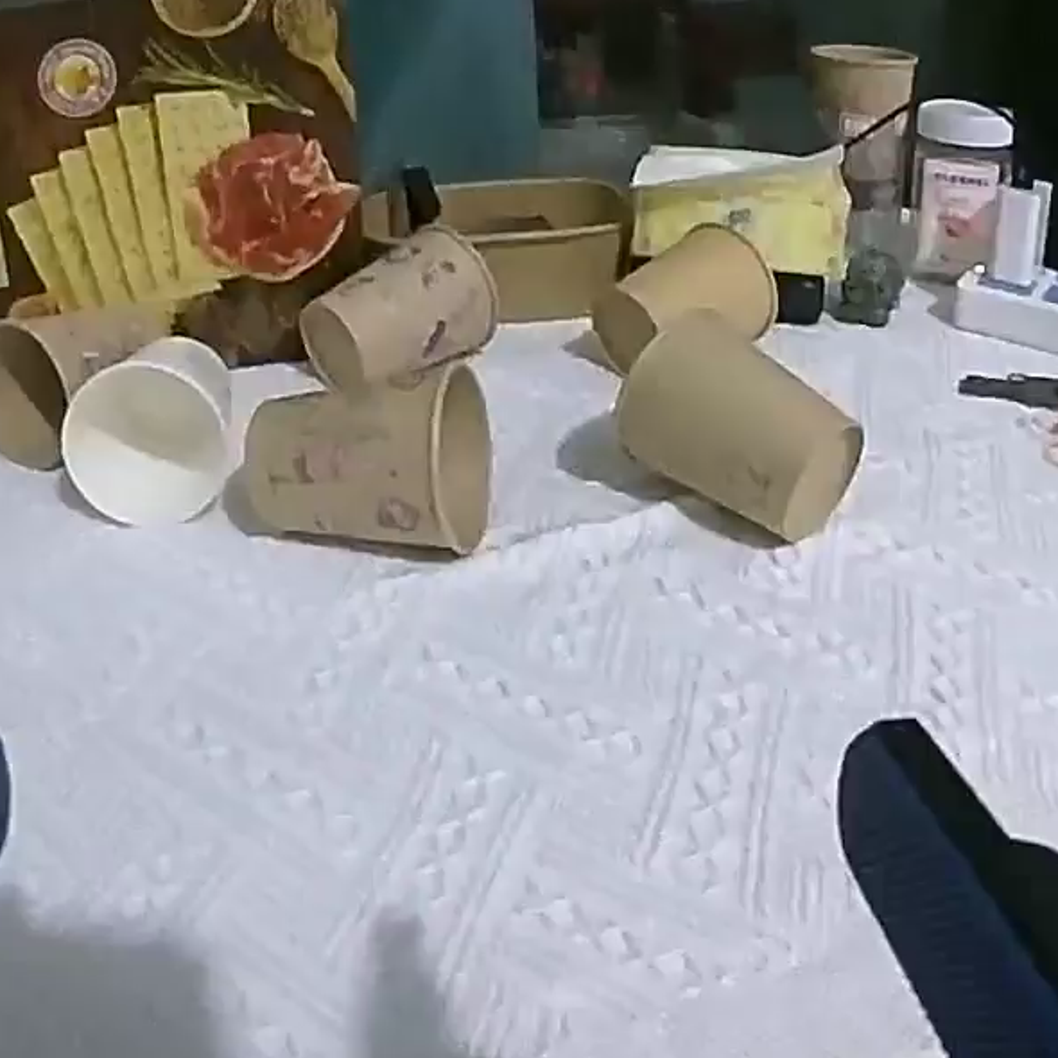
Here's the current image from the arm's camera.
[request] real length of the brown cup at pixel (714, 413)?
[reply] Probably 97 millimetres.
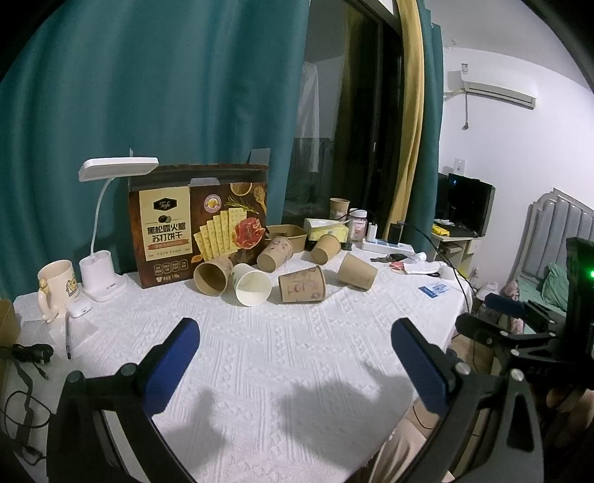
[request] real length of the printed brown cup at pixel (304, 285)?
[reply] Probably 87 millimetres.
